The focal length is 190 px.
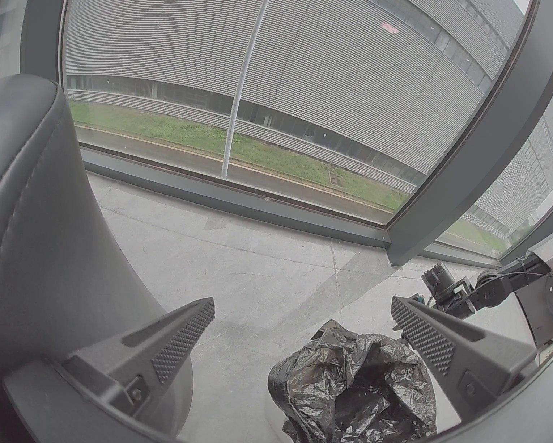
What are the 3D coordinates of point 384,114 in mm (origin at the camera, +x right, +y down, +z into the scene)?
(295, -297, 417)

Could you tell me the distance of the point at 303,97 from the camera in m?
0.42

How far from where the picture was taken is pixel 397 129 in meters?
0.44

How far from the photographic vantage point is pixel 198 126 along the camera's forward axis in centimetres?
50.2

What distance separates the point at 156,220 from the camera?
52.0 centimetres

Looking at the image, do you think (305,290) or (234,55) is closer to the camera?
(234,55)

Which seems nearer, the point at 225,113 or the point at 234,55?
the point at 234,55

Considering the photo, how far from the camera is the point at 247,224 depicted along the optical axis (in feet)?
1.99

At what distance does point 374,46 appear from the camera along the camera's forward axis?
0.969 ft

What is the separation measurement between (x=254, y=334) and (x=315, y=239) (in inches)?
14.29

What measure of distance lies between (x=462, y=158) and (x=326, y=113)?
18.22 inches

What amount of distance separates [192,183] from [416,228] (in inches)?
31.28

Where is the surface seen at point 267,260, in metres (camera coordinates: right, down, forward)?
(-0.028, 0.112, 0.543)

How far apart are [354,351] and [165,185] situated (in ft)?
2.10

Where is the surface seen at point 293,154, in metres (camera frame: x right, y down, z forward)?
(0.048, -0.202, 0.546)

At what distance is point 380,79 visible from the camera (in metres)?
0.35

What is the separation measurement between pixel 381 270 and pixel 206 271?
59.1cm

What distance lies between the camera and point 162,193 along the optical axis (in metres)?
0.58

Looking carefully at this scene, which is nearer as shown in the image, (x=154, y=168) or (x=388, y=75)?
(x=388, y=75)

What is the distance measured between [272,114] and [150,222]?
1.529 feet

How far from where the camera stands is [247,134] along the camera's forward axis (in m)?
0.51
